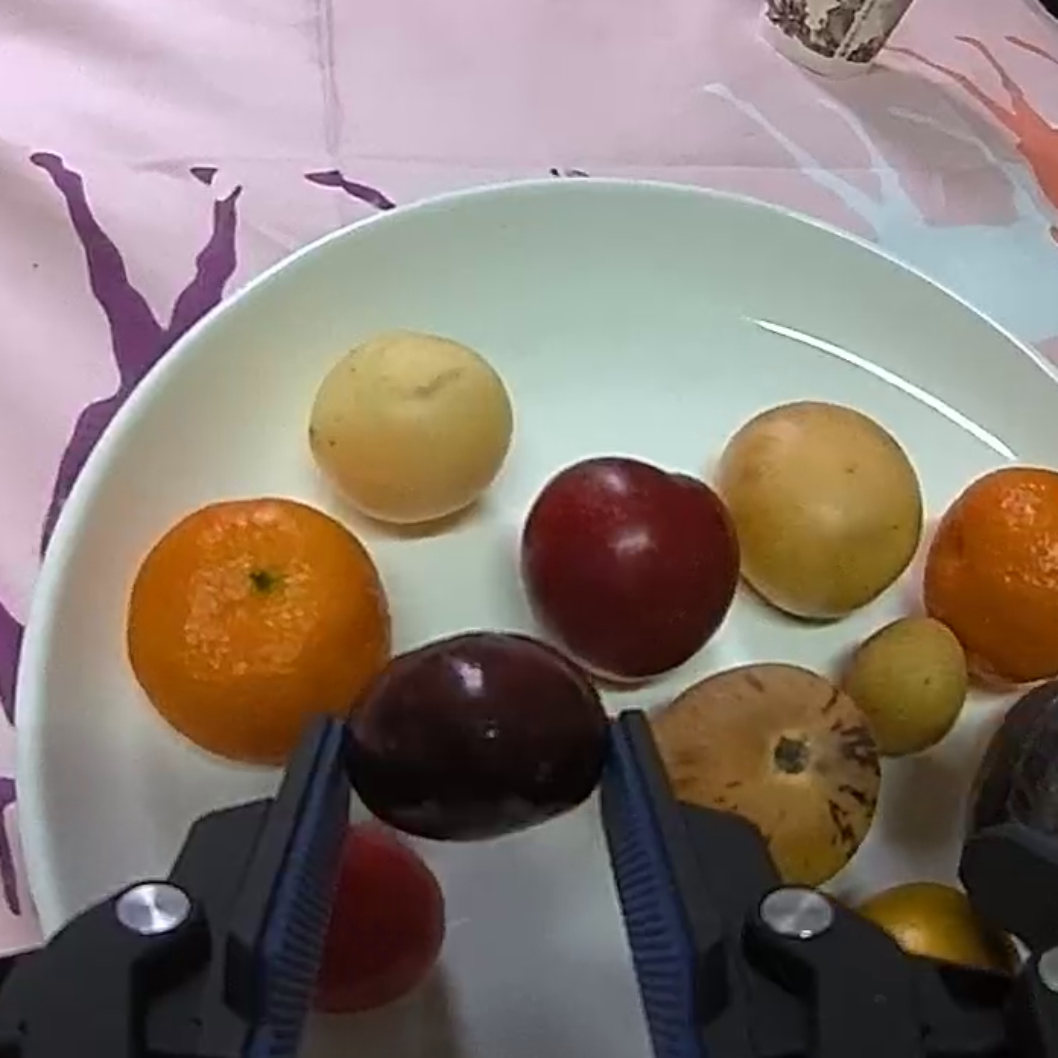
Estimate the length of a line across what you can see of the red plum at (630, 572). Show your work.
Actual size: about 4.0 cm
Edge pixels: (521, 536), (731, 606)
Size in the image = sqrt((731 - 521)^2 + (606 - 536)^2) = 221 px
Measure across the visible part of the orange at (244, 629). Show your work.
Actual size: about 4.4 cm
Edge pixels: (149, 703), (357, 542)
Size in the image = sqrt((357 - 149)^2 + (703 - 542)^2) = 263 px
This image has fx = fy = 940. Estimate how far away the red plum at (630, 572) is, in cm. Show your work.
Depth = focal length * actual size / size in the image = 940 * 4.0 / 221 = 17.0 cm
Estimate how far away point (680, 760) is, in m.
0.143
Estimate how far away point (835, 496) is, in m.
0.175
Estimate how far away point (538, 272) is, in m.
0.218
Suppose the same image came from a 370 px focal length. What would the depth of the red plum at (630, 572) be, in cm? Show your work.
Depth = focal length * actual size / size in the image = 370 * 4.0 / 221 = 6.7 cm
